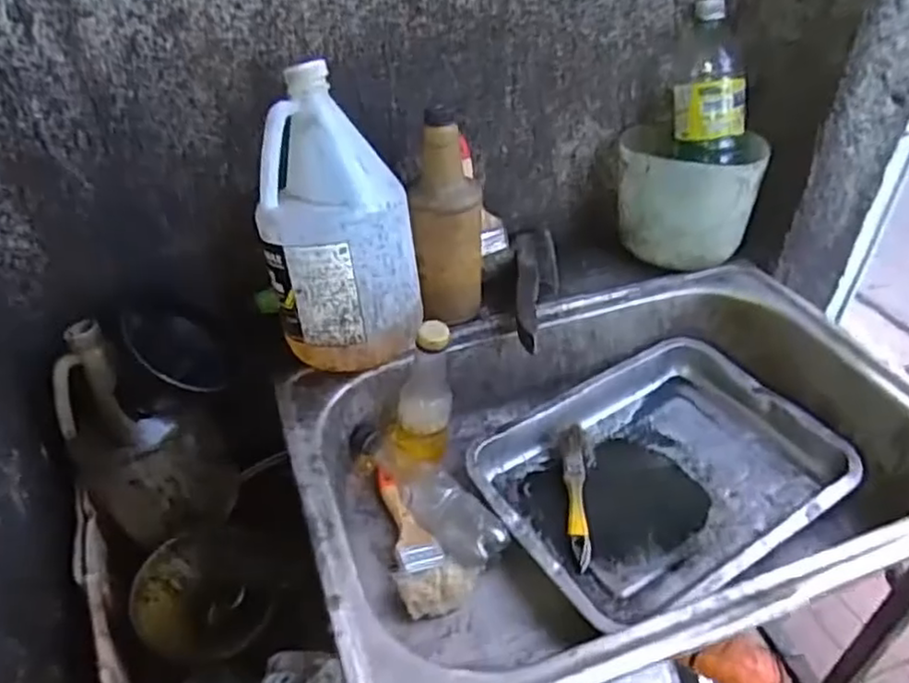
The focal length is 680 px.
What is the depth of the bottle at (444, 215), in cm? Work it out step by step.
Edges: (435, 105), (461, 323)
Real size across the view ≈ 23.3 cm
Size in the image = √((461 - 435)² + (323 - 105)²) = 220 px
Depth = focal length · real size / size in the image = 680 · 23.3 / 220 = 72.0 cm
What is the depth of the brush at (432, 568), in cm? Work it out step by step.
Edges: (375, 468), (478, 578)
Real size across the view ≈ 14.8 cm
Size in the image = √((478 - 375)² + (578 - 468)²) = 151 px
Depth = focal length · real size / size in the image = 680 · 14.8 / 151 = 66.6 cm
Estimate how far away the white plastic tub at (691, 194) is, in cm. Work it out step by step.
Edges: (618, 157), (770, 157)
Real size across the view ≈ 18.6 cm
Size in the image = 770 - 618 = 152 px
Depth = focal length · real size / size in the image = 680 · 18.6 / 152 = 83.2 cm
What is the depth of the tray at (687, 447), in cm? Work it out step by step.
Edges: (552, 583), (804, 409)
Real size across the view ≈ 32.7 cm
Size in the image = √((804 - 552)² + (583 - 409)²) = 306 px
Depth = focal length · real size / size in the image = 680 · 32.7 / 306 = 72.7 cm
